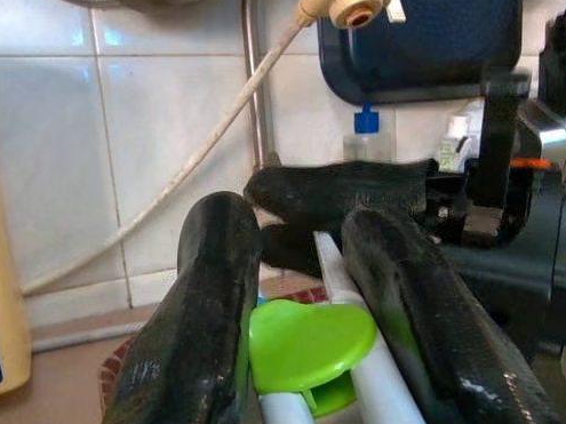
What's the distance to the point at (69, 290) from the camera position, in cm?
47.8
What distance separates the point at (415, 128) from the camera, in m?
0.666
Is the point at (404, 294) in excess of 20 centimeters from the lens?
No.
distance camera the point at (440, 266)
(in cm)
7.4
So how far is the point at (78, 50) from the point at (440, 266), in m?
0.488
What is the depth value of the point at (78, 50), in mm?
465
